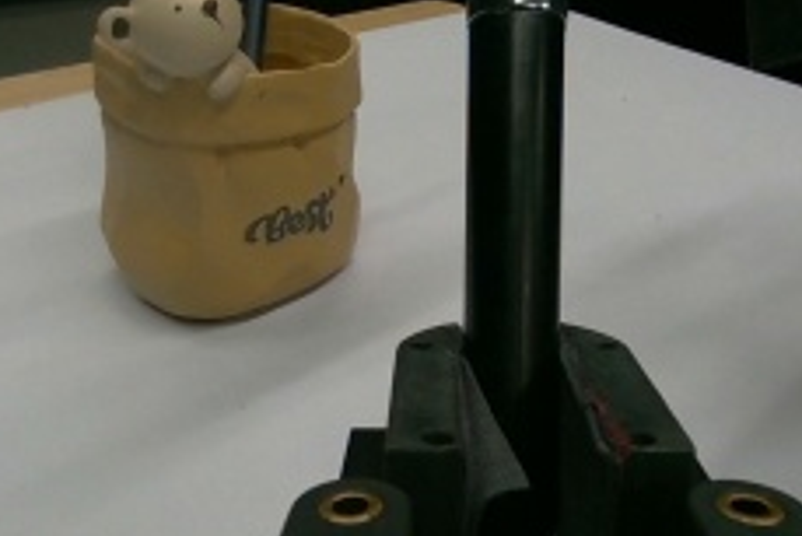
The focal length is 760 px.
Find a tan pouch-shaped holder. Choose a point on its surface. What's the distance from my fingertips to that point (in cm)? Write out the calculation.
Where the fingertips would meet: at (497, 405), depth ≈ 11.4 cm
Tan pouch-shaped holder: at (232, 190), depth ≈ 21.5 cm
Forward = object depth − fingertip depth = 21.5 − 11.4 = 10.1 cm
Right of the fingertips ≈ -6.6 cm
Down from the fingertips ≈ -5.4 cm
Distance = √(forward² + right² + down²) = √(10.1² + (-6.6)² + (-5.4)²) = 13.2 cm
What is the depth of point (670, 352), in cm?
25.1
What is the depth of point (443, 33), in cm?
50.9
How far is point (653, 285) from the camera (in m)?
0.282
